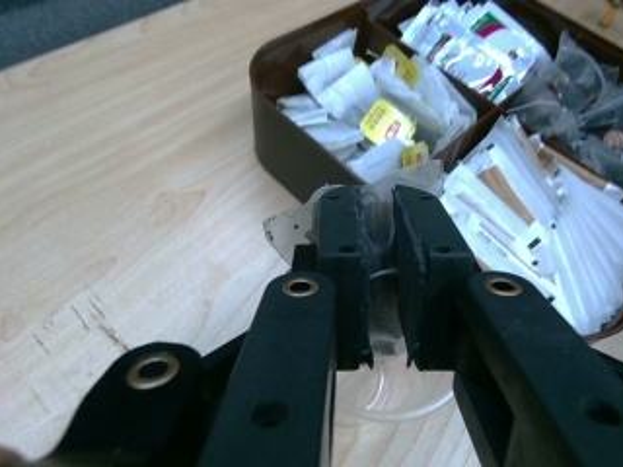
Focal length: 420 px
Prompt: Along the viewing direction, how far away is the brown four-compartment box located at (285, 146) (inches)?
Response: 10.0 in

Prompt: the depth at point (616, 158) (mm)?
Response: 254 mm

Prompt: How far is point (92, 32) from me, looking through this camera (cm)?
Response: 136.8 cm

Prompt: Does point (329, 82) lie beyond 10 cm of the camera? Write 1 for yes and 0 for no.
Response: 1

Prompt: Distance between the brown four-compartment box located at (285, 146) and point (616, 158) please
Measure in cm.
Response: 21.1 cm

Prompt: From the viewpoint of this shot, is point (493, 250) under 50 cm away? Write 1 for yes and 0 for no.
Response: 1

